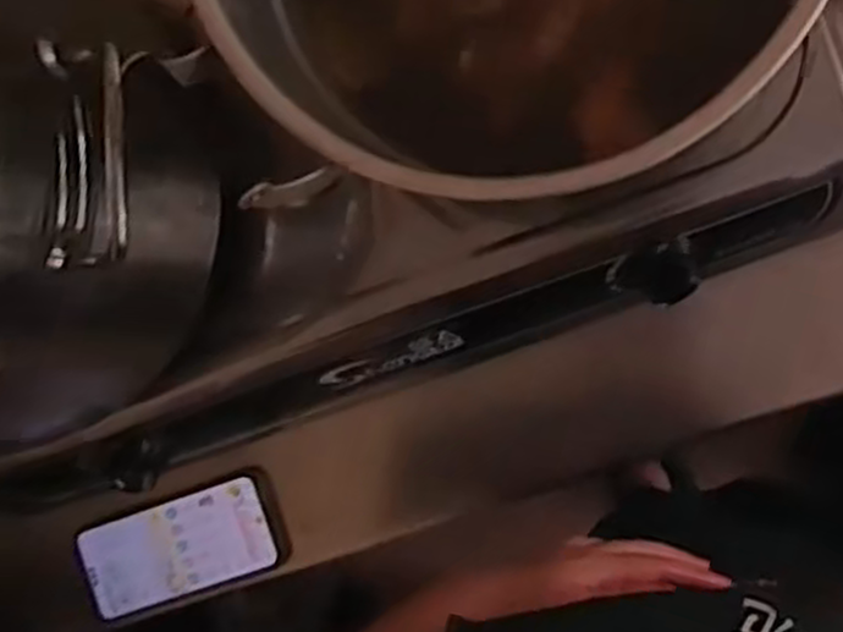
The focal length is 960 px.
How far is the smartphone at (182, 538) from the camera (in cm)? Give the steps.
Opposite edges: (86, 581), (276, 513)
Physical span across the line of sight ≈ 16.3 cm
Span in pixels = √((276 - 86)² + (581 - 513)²) = 202 px
Depth = focal length · physical span / span in pixels = 960 · 16.3 / 202 = 77.5 cm
